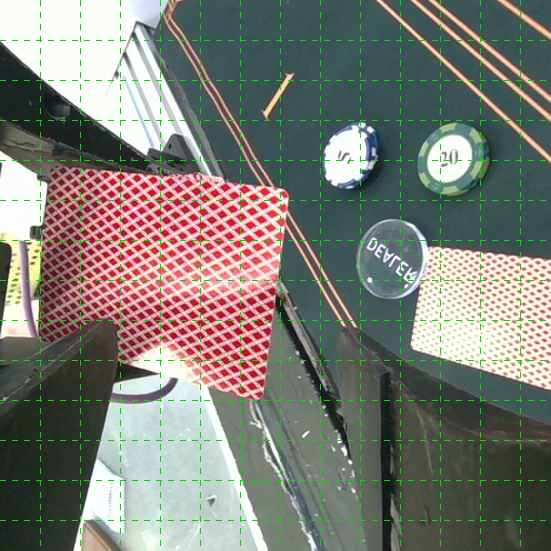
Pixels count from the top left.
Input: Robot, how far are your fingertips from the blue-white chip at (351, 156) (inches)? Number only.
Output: 8.5
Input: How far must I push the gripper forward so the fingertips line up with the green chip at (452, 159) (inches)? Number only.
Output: 5.7
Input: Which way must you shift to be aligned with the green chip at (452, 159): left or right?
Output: right
